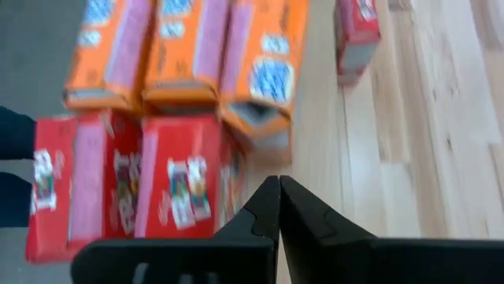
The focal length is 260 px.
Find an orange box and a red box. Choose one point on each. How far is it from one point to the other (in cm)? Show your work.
Orange box: at (191, 20), depth: about 13.8 cm
Red box: at (193, 162), depth: about 12.0 cm
Gap in the image plane: about 7.6 cm
Depth gap = 13.8 - 12.0 = 1.8 cm
Total distance = sqrt(gap in the image plane^2 + depth gap^2) = sqrt(7.6^2 + 1.8^2) = 7.8 cm
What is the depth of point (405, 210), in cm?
35.0
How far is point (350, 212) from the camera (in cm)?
35.6
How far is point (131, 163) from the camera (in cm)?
14.2
